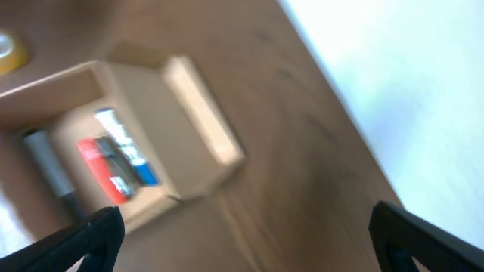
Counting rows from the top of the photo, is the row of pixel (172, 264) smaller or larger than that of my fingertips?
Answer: The row number is larger for pixel (172, 264).
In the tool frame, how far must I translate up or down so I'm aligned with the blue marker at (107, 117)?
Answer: Go 58 mm down.
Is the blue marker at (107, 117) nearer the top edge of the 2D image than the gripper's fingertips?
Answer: Yes.
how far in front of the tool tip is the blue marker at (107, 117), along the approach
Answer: 273 mm more.
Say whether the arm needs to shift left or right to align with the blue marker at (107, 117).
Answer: Looks like left.
